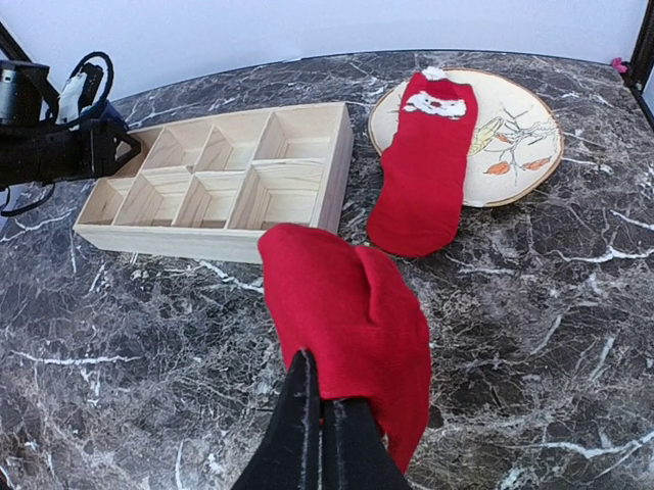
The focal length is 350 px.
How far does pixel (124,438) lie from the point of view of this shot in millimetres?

266 millimeters or so.

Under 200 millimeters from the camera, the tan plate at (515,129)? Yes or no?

no

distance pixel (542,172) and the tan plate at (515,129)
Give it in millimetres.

Best guess: 72 millimeters.

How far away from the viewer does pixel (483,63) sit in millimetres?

Looks like 394 millimeters.

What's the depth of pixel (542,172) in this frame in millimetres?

The depth is 270 millimeters.

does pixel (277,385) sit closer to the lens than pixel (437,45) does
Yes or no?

yes

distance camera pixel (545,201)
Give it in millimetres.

Roughly 280 millimeters.

